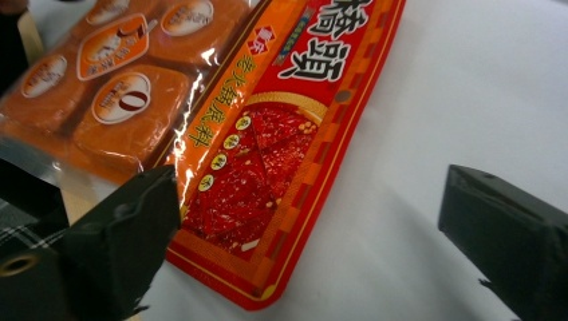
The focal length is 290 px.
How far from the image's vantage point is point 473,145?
12.9 cm

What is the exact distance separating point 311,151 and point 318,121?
0.053ft

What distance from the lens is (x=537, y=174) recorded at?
11.7 cm

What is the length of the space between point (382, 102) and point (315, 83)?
1.45 inches

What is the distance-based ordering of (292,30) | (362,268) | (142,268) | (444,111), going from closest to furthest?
(142,268) < (362,268) < (444,111) < (292,30)

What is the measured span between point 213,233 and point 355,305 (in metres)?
0.062

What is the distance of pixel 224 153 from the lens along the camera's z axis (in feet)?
0.451

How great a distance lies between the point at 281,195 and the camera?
0.372 ft

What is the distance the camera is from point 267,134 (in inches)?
5.28

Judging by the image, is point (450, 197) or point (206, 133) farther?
point (206, 133)

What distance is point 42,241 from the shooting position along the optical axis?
0.220 m

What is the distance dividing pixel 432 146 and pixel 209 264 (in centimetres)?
10.8

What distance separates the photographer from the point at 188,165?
0.460 ft

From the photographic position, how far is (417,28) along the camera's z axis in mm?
166

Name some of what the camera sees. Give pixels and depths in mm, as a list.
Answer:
- red packet (268,154): 127 mm

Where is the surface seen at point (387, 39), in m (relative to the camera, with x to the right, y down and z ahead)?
(0.050, -0.058, 0.138)

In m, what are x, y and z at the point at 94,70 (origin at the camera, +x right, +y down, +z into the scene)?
(-0.116, -0.055, 0.177)

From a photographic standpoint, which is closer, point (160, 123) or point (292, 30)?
point (160, 123)
